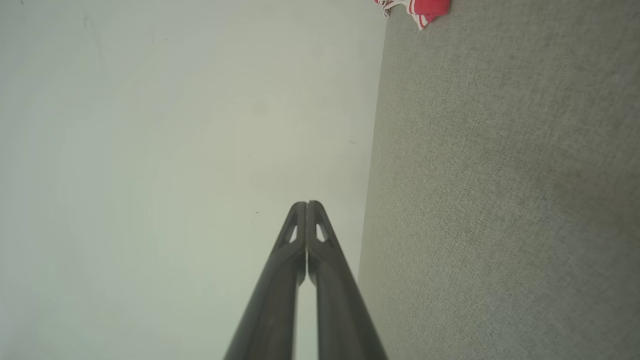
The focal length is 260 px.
Q: From where this photo was taken, how far away is the point at column 71, row 17? I need it in cm.
A: 48.7 cm.
Q: Find the depth of the point at column 477, row 143. I need it in cm.
A: 18.4 cm.
Q: So which is further, the point at column 102, row 229 or the point at column 506, row 200?
A: The point at column 102, row 229.
Q: How far into the scene is the point at column 233, row 269, counting from the camera? I need it in cm.
A: 74.0 cm.
